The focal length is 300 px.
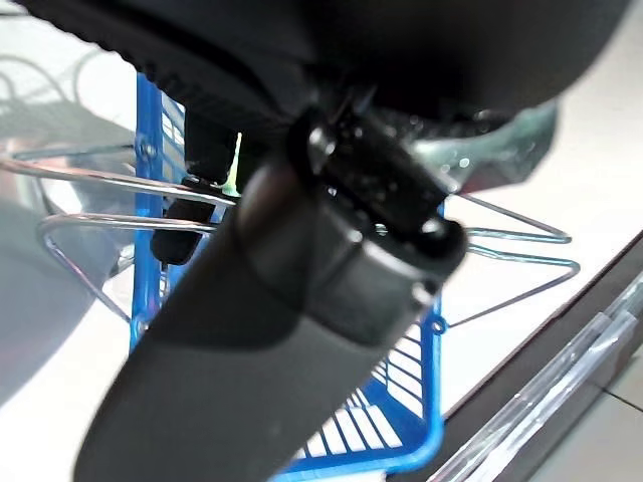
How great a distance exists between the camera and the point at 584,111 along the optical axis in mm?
884

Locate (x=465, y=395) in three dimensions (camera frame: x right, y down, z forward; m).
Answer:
(0.478, 0.469, 1.012)

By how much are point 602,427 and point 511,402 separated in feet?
1.333

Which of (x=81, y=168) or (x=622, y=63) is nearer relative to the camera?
(x=81, y=168)

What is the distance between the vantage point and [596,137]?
93.8cm

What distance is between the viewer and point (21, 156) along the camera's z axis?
40.4 cm

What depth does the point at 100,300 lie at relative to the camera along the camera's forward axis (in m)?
0.485

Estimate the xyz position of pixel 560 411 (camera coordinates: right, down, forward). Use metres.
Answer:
(0.729, 0.478, 0.914)

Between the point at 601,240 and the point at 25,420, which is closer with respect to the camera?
the point at 25,420

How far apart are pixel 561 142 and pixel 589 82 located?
191 millimetres

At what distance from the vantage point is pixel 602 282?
3.612 ft

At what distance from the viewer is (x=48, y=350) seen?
1.567 feet

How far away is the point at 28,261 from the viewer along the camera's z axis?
432mm

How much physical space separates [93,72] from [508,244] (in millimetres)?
1027

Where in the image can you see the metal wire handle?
(95, 174)

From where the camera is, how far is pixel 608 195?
1055 millimetres

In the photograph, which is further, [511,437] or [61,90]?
[511,437]

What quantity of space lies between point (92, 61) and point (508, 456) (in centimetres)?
129.0
